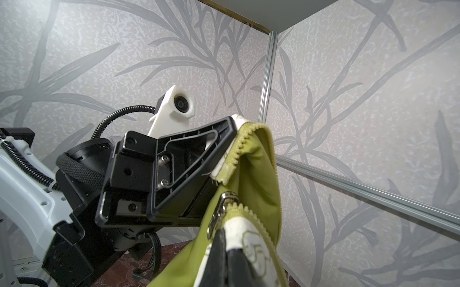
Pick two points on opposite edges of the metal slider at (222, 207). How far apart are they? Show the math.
Actual size: about 2.6 cm
Opposite edges: (208, 227), (234, 193)
Size in the image = sqrt((234 - 208)^2 + (227 - 193)^2) = 43 px
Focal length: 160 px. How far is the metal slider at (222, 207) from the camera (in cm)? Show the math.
Distance from the camera = focal length * actual size / size in the image = 160 * 2.6 / 43 = 9.7 cm
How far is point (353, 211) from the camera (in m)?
0.484
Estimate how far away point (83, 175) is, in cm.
16.9
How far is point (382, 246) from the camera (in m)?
0.423
